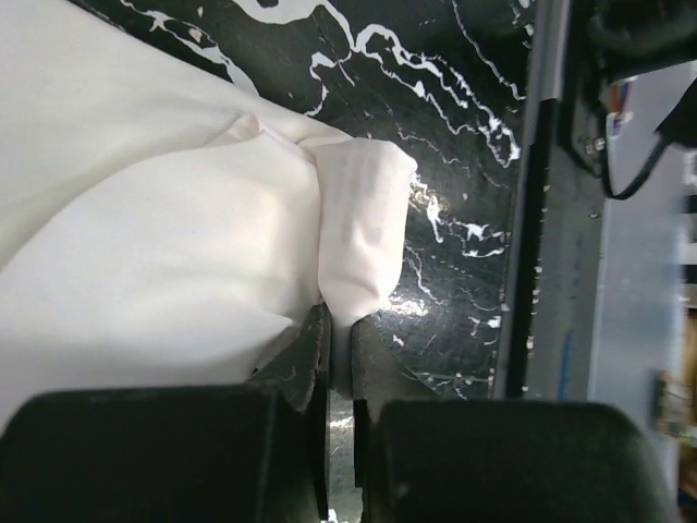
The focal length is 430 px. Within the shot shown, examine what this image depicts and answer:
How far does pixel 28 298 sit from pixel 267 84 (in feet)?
0.306

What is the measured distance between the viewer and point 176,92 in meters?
0.109

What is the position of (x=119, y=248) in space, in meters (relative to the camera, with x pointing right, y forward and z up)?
(-0.051, 0.094, 0.004)

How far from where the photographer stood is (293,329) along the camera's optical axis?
13.1cm

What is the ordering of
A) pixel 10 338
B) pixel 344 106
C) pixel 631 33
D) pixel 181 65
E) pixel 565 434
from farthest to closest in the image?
1. pixel 631 33
2. pixel 344 106
3. pixel 181 65
4. pixel 10 338
5. pixel 565 434

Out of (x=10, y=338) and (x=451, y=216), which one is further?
(x=451, y=216)

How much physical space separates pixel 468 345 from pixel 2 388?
0.647ft

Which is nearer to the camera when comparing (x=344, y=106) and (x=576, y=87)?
(x=344, y=106)

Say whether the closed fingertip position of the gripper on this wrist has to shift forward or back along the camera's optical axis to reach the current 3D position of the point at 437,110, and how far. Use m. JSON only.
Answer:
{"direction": "forward", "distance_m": 0.055}

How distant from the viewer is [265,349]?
0.406 ft

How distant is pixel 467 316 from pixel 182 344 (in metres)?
0.160

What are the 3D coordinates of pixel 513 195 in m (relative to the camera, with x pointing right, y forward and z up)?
(0.100, 0.260, 0.043)

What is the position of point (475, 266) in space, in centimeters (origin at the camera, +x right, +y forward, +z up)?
(6.8, 23.1, -0.1)

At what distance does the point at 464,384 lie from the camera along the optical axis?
0.225 metres

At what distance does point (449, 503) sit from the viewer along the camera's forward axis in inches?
1.37

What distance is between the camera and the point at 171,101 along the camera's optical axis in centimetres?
10.7

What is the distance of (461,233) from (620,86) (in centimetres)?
29.3

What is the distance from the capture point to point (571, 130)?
0.997 feet

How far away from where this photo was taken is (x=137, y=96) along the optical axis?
0.337 feet

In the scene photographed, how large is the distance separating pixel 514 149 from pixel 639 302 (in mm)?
319

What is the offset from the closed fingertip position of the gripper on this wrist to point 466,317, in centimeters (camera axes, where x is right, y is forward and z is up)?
(6.4, 7.7, -0.8)

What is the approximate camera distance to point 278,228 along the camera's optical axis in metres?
0.125

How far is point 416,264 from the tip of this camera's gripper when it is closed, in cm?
5.9

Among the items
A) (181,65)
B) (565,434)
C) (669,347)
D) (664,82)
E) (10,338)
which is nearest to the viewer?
(565,434)

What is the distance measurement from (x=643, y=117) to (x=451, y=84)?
1.187 feet

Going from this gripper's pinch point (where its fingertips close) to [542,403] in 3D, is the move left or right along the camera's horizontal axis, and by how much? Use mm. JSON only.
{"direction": "right", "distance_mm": 17}

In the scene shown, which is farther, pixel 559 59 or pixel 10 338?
pixel 559 59
